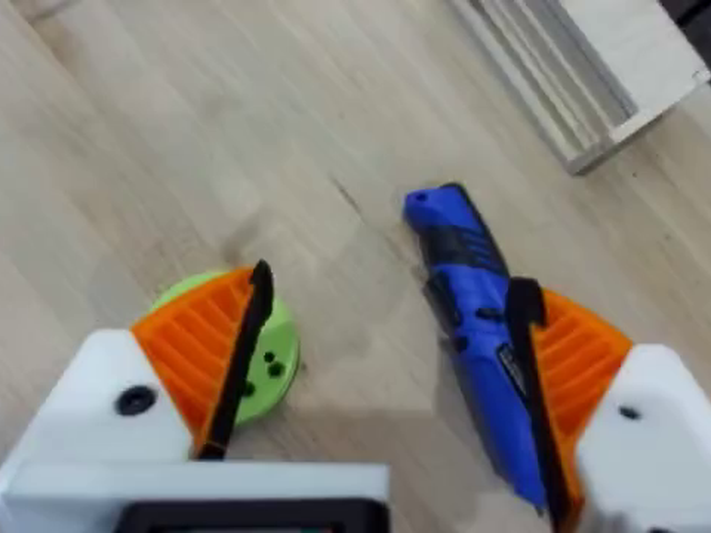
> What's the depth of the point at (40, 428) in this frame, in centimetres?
13.8
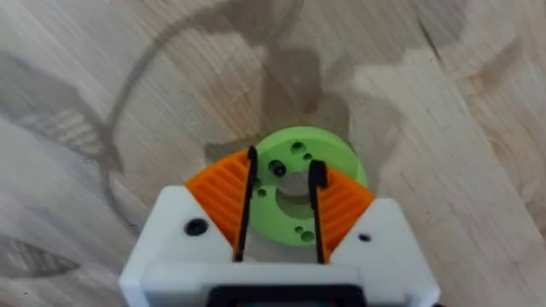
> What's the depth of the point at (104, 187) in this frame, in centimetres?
22.9
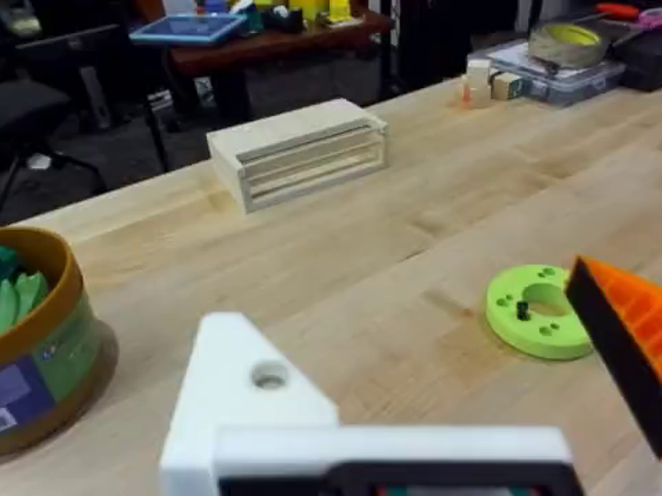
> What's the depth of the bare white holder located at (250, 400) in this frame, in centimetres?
14.6
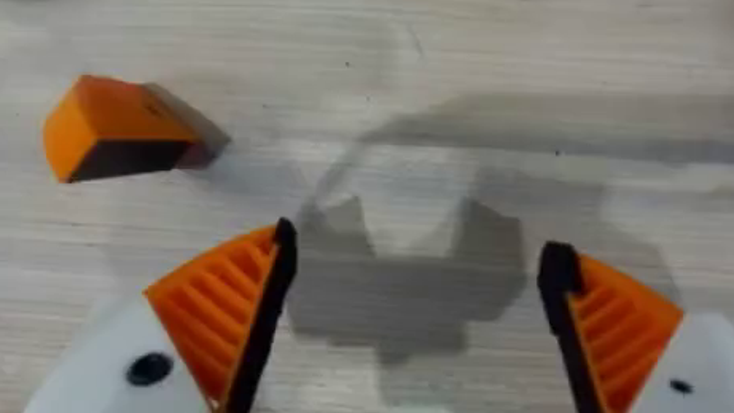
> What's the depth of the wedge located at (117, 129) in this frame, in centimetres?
20.3
